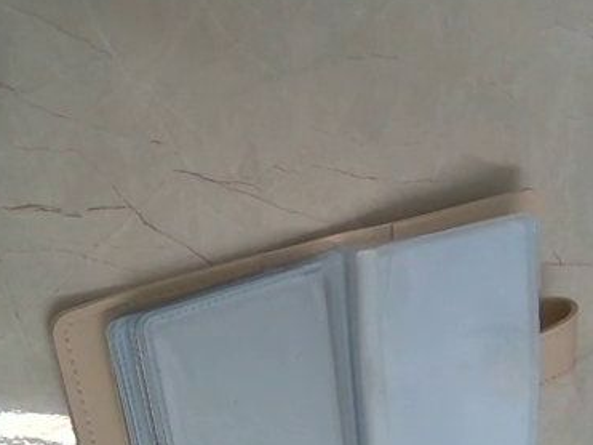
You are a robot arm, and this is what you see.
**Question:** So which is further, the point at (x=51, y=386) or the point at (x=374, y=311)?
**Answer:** the point at (x=374, y=311)

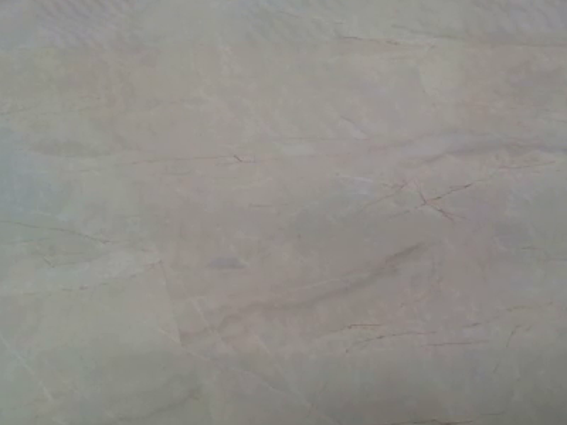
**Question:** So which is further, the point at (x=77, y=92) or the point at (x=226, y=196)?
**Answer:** the point at (x=77, y=92)

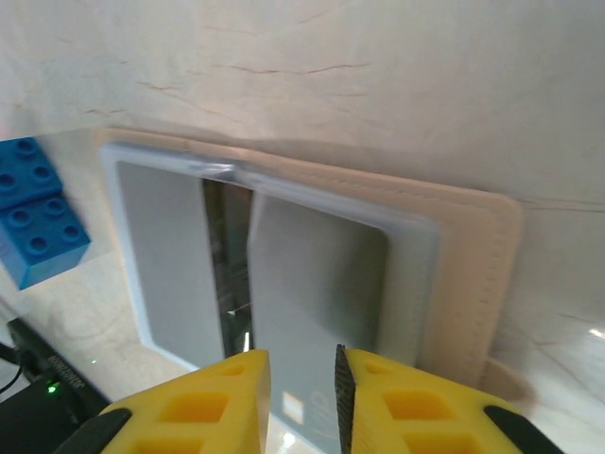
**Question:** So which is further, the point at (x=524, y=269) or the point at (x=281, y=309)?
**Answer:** the point at (x=281, y=309)

